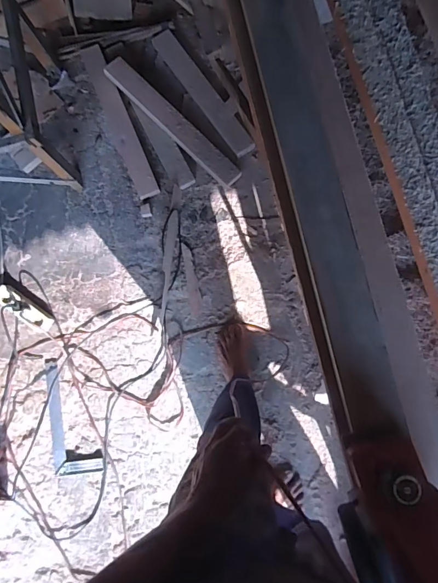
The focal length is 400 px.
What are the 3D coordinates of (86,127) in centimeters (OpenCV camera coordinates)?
(-46.4, -57.5, 138.8)

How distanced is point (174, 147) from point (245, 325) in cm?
63.3

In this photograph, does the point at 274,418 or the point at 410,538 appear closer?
the point at 410,538

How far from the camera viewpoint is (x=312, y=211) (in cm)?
56.8

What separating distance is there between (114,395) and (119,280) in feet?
1.215

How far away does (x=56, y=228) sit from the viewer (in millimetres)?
1343

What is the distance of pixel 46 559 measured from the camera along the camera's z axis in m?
1.224

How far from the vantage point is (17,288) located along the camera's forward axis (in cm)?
131.2

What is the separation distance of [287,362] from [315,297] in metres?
0.686

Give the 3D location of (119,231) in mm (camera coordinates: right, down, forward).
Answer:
(-335, -201, 1330)

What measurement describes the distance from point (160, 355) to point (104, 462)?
377 mm

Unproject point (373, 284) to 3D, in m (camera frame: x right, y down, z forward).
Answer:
(0.224, -0.011, 0.574)

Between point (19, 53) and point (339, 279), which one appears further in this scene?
point (19, 53)

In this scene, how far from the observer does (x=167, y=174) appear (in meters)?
1.324

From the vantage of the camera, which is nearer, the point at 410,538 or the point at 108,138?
the point at 410,538

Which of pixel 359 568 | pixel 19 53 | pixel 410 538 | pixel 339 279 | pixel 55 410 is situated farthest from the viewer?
pixel 55 410

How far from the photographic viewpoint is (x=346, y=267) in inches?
21.86

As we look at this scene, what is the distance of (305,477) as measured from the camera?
1185 mm

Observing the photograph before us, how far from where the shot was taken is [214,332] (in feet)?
4.142

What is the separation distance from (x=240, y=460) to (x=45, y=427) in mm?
941

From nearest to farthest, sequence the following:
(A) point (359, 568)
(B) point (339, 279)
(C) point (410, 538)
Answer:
1. (C) point (410, 538)
2. (A) point (359, 568)
3. (B) point (339, 279)

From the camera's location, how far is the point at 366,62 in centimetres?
68.1

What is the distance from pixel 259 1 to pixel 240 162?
69.1 cm
